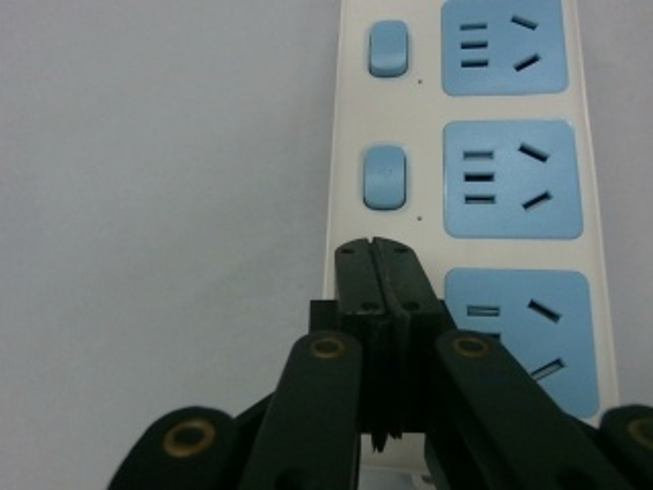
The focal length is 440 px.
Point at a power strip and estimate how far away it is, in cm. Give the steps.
Pixel: (466, 172)
Edge pixels: (329, 211), (598, 211)
Size in pixels = 598 - 329 = 269 px
Real size ≈ 6.9 cm
Depth = focal length · real size / size in pixels = 440 · 6.9 / 269 = 11.3 cm
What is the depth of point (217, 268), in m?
0.153
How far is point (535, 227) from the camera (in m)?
0.112
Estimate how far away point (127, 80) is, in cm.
18.2
